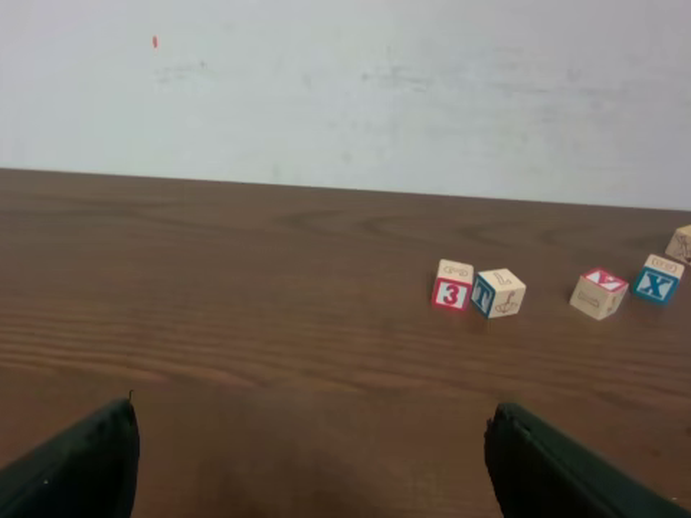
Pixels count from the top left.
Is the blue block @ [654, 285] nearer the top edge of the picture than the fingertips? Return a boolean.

True

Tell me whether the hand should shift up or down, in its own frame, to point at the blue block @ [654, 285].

Down

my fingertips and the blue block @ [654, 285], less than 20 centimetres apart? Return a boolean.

False

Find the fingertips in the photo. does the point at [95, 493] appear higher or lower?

Lower

